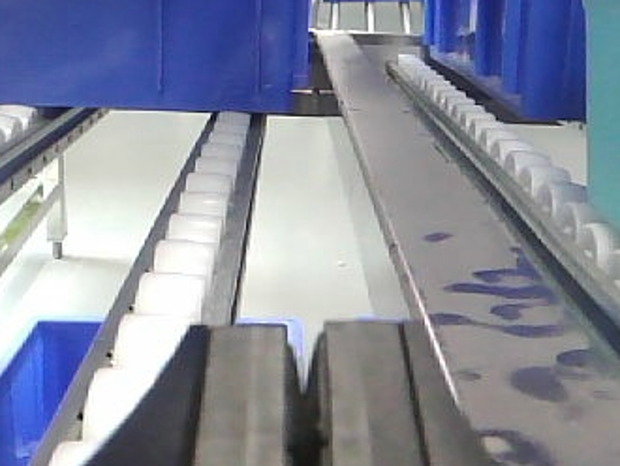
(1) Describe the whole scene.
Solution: A dark two-fingered gripper is at the bottom of the view, facing a rack with rows of white rollers and a flat grey metal strip. Blue plastic bins sit on the rack at the top, and more blue plastic is visible below on the left. The floor beneath is pale, and a teal surface shows at the right edge.
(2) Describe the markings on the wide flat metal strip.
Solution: dark, irregular blotches
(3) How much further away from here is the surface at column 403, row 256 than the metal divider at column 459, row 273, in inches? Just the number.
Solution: 1.9
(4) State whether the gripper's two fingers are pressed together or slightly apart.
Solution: slightly apart
